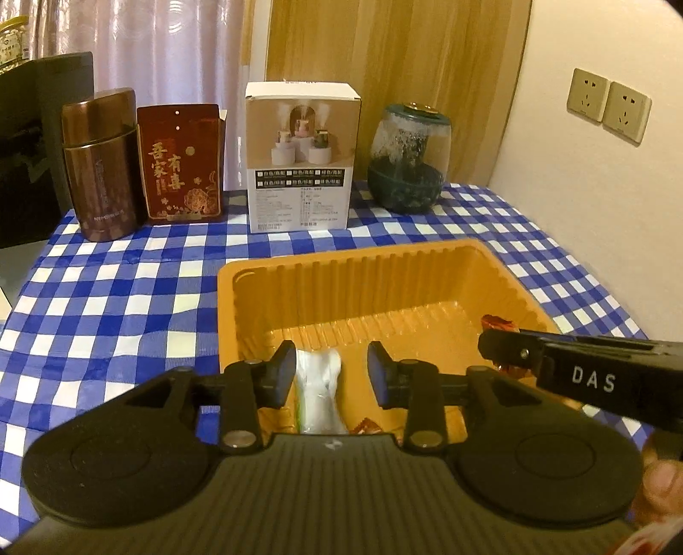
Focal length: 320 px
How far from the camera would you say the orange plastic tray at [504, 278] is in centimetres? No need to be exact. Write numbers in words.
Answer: twenty-nine centimetres
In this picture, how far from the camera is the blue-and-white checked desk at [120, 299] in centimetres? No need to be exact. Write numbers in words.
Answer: twenty-nine centimetres
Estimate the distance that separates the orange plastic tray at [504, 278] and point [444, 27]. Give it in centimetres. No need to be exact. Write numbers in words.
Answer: forty-five centimetres
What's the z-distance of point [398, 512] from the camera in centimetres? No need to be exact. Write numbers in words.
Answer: four centimetres
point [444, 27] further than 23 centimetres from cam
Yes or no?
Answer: yes
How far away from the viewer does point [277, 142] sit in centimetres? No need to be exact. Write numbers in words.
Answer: thirty-five centimetres
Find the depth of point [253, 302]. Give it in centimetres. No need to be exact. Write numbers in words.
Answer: twenty-seven centimetres
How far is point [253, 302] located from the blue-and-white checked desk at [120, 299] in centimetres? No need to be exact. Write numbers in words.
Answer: sixteen centimetres
